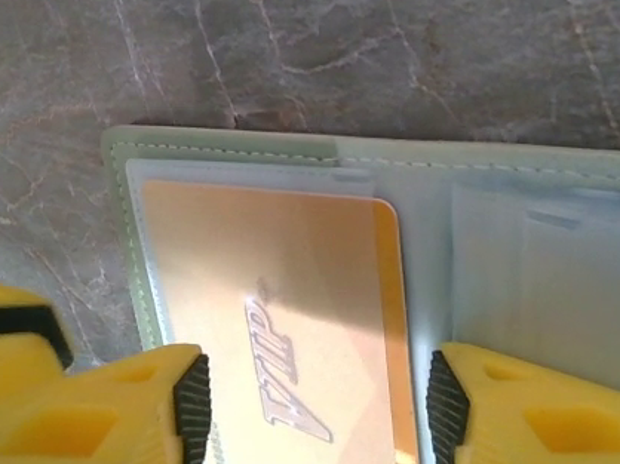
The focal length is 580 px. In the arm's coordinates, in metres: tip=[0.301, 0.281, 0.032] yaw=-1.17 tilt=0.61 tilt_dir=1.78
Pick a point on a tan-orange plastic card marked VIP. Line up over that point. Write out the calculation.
Tan-orange plastic card marked VIP: pixel (282, 289)
Where the gripper would land: (347, 340)
Error right in the picture ≈ -0.014 m
Error up in the picture ≈ 0.005 m
Picture right, in the arm's axes = (cos(yaw), sin(yaw)) = (cos(-1.17), sin(-1.17)) = (0.390, -0.921)
Picture up, in the arm's axes = (-sin(yaw), cos(yaw)) = (0.921, 0.390)
Move = error right × picture right + error up × picture up = -0.014 × (0.390, -0.921) + 0.005 × (0.921, 0.390) = (-0.001, 0.015) m
Goal = tip + move = (0.301, 0.281) + (-0.001, 0.015) = (0.300, 0.296) m
Distance to move = √((-0.001)² + 0.015²) = 0.015 m
Lined up before moving (within 0.02 m)? 0.015 < 0.02, so yes
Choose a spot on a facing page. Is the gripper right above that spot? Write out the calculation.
Facing page: pixel (608, 274)
Where the gripper would land: (347, 340)
Error right in the picture ≈ 0.038 m
Error up in the picture ≈ 0.025 m
Picture right, in the arm's axes = (cos(yaw), sin(yaw)) = (cos(-1.17), sin(-1.17)) = (0.390, -0.921)
Picture up, in the arm's axes = (-sin(yaw), cos(yaw)) = (0.921, 0.390)
Move = error right × picture right + error up × picture up = 0.038 × (0.390, -0.921) + 0.025 × (0.921, 0.390) = (0.038, -0.025) m
Goal = tip + move = (0.301, 0.281) + (0.038, -0.025) = (0.339, 0.256) m
Distance to move = √(0.038² + (-0.025)²) = 0.045 m
Lined up (within 0.02 m)? 0.045 ≥ 0.02, so no
